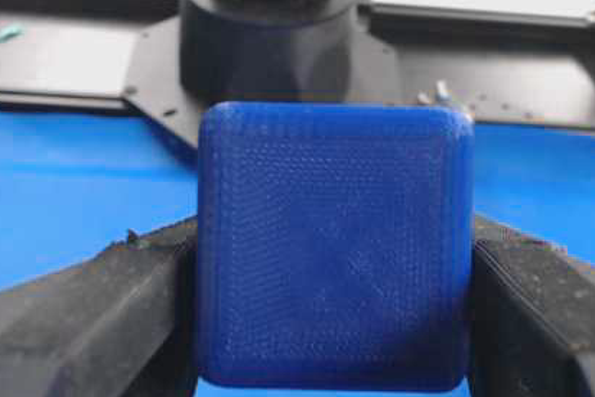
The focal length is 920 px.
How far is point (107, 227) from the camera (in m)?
0.577
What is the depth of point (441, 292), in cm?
13.0
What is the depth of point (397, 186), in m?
0.127
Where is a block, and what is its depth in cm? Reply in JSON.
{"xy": [334, 246], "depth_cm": 12.7}
